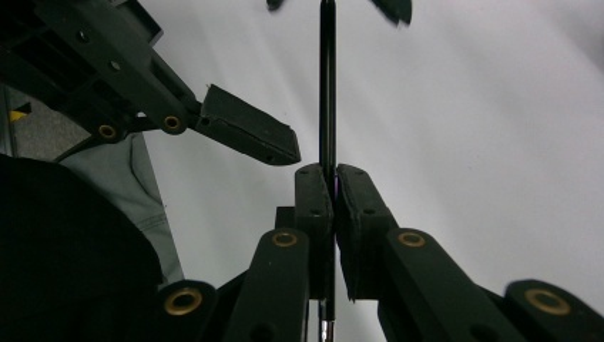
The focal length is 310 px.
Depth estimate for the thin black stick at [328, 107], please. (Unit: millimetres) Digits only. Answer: 91
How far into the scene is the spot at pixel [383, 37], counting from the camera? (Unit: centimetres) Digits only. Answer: 22.3
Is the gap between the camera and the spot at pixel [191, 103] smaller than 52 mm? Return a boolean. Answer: False
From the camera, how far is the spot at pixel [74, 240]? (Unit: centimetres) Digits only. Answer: 26.8
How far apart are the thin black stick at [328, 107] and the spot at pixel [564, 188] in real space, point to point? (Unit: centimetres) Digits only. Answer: 17.2
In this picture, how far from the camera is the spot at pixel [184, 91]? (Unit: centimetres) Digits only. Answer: 10.9
